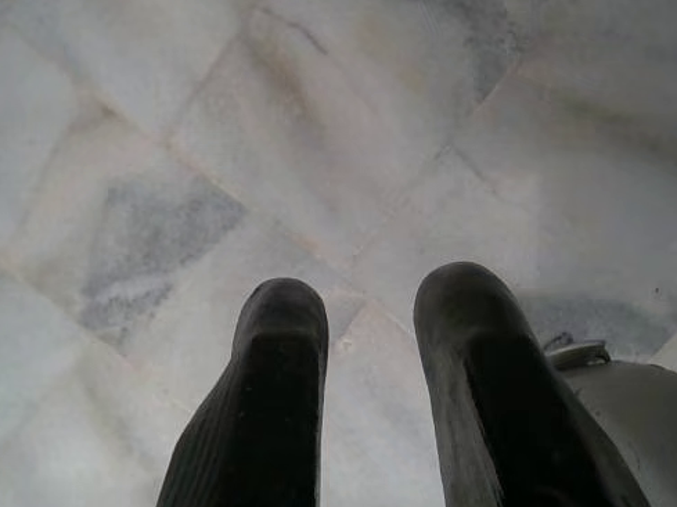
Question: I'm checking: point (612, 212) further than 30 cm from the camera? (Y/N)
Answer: Y

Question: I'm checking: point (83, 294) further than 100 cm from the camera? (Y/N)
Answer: N

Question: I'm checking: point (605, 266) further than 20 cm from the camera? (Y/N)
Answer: Y

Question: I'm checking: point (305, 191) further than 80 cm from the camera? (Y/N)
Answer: N

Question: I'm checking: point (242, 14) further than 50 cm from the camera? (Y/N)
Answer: Y

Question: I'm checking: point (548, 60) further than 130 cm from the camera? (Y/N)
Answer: N

